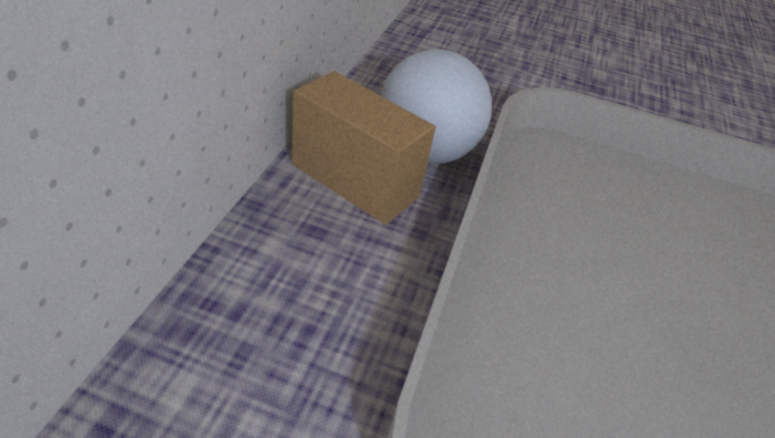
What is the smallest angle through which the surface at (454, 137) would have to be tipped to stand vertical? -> 4 degrees
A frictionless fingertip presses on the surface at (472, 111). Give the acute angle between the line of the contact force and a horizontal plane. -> 27 degrees
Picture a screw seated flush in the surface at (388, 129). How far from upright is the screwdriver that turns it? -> 0 degrees
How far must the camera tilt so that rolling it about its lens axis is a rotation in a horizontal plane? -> 46 degrees
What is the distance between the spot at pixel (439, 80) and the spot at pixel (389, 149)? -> 57 millimeters
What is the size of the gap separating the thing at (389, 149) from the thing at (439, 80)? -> 6 millimeters
